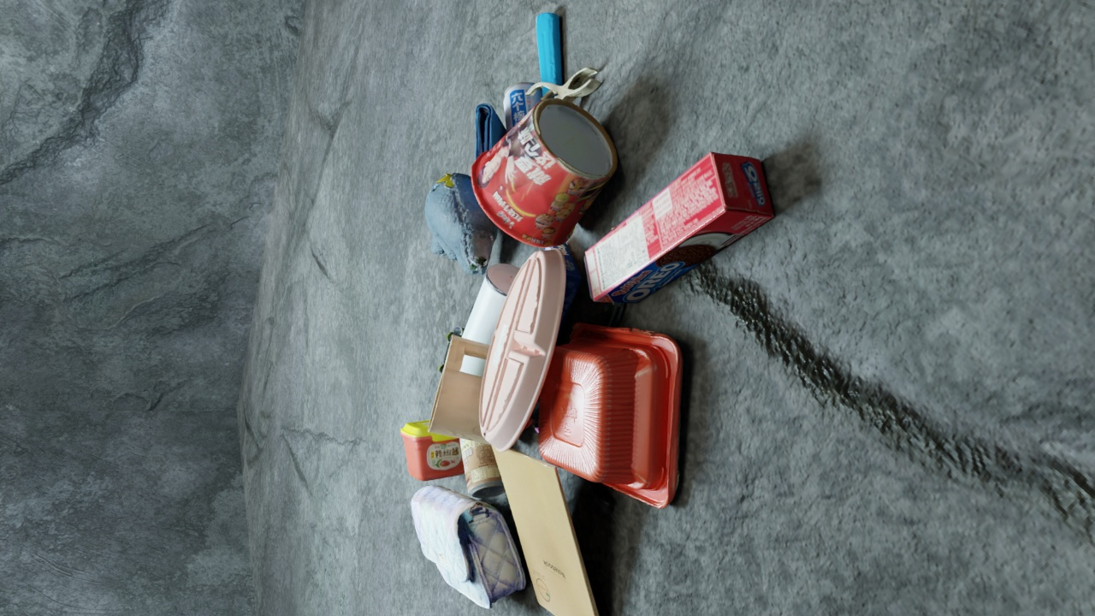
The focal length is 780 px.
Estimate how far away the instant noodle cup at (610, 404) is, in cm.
77.6
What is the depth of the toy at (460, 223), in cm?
109.9
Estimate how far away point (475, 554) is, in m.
0.979
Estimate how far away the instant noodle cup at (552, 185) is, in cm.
85.0
